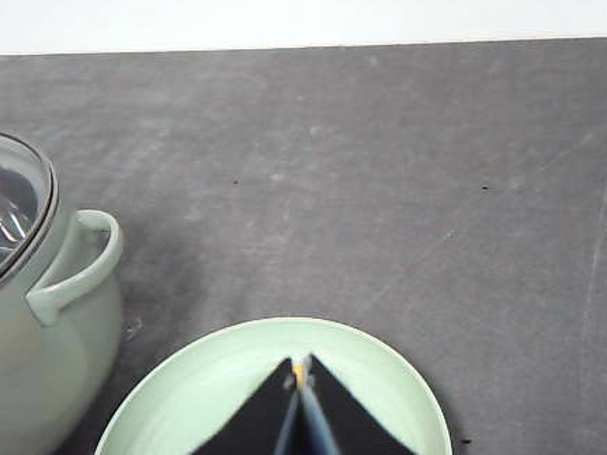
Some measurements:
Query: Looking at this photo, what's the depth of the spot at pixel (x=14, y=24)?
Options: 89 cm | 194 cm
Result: 89 cm
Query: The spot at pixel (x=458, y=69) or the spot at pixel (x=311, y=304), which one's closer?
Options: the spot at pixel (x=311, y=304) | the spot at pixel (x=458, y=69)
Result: the spot at pixel (x=311, y=304)
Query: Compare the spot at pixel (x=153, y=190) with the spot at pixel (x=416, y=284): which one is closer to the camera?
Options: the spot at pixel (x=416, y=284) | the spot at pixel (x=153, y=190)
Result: the spot at pixel (x=416, y=284)
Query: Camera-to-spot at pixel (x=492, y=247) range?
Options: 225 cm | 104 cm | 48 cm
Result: 48 cm
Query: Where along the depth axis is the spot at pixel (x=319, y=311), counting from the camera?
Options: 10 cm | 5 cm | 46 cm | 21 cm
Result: 46 cm
